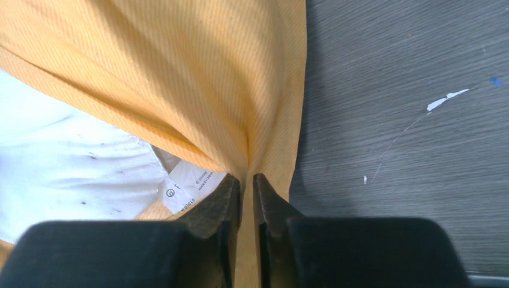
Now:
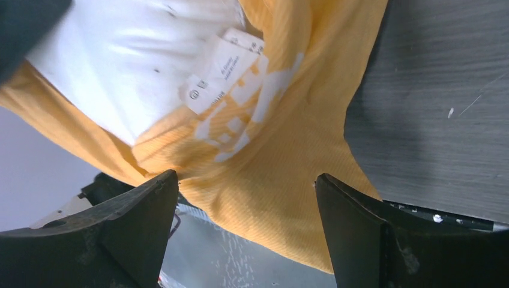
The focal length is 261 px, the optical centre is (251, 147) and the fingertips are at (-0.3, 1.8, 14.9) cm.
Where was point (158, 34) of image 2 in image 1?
[82, 173]
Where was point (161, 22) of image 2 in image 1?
[84, 164]
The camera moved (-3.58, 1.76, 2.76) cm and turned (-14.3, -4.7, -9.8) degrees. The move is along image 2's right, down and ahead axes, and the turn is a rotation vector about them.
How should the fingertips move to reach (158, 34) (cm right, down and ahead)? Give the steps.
Same point in image 1: (82, 173)
Lens distortion: small
Corrected for the turn = (82, 173) rotated by (14.3, 4.7, 9.8) degrees = (112, 81)
Parallax in y = 81 − 34 = 47 px
Pixels from centre = 81 − 147 = -66 px
Depth = (focal length × move down − pixels from centre × move ahead) ÷ parallax = (261 × 1.76 − (-66) × 2.76) ÷ 47 = (459.36 − (-182.16)) ÷ 47 = 641.52 ÷ 47 = 13.6 cm
Right of the camera = (x − centre x) × depth ÷ focal length = (158 − 251) × 13.6 ÷ 261 = -4.8 cm
Down from the camera = (y − centre y) × depth ÷ focal length = (34 − 147) × 13.6 ÷ 261 = -5.9 cm
Offset = (right, down, depth) − fingertips = (-4.8, -5.9, 13.6) − (-0.3, 1.8, 14.9) = (-4.5, -7.7, -1.3) cm
Between the fingers? no
